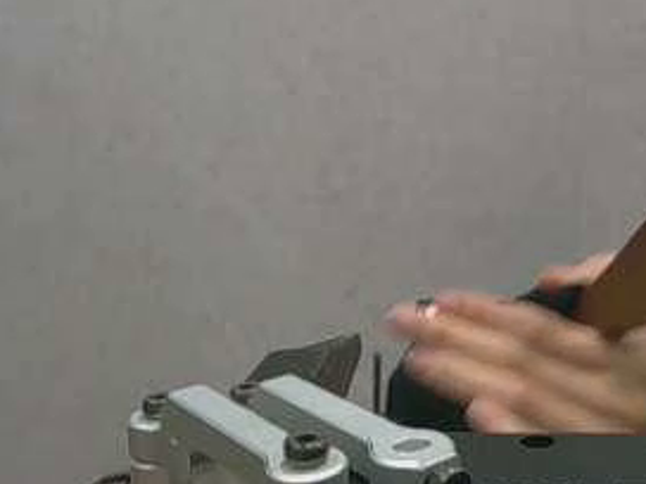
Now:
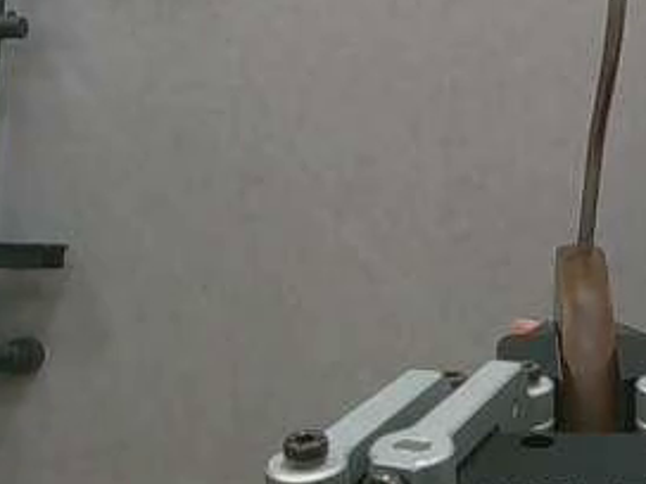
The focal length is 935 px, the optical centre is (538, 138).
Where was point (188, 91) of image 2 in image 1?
[52, 37]
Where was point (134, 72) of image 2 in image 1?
out of view
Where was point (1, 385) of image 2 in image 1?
out of view
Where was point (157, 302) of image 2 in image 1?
[14, 255]
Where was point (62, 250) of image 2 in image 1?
out of view
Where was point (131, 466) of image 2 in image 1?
out of view
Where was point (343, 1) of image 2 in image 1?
out of view
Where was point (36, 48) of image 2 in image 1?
out of view
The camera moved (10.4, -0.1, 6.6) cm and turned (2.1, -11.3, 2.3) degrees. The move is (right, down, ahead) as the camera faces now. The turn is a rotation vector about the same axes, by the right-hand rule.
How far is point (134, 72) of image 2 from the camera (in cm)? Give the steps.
Same point in image 1: out of view, so can't triangulate
Depth by eye ≈ 153.4 cm
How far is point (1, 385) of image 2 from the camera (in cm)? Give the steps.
Same point in image 1: out of view, so can't triangulate
Depth by eye ≈ 147.4 cm
